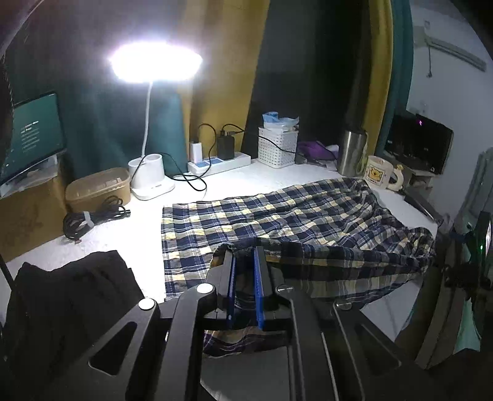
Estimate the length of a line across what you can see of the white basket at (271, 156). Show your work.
Physical size ≈ 11.9 cm
Opposite edges: (258, 146), (295, 150)
Size in pixels = √((295 - 258)² + (150 - 146)²) = 37 px
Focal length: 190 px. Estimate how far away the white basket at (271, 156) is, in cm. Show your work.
Depth = focal length · physical size / size in pixels = 190 · 11.9 / 37 = 61.1 cm
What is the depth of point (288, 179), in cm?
51.1
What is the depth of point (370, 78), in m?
0.59
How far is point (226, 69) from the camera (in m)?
0.40
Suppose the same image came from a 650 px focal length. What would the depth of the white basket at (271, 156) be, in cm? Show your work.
Depth = focal length · physical size / size in pixels = 650 · 11.9 / 37 = 209.1 cm
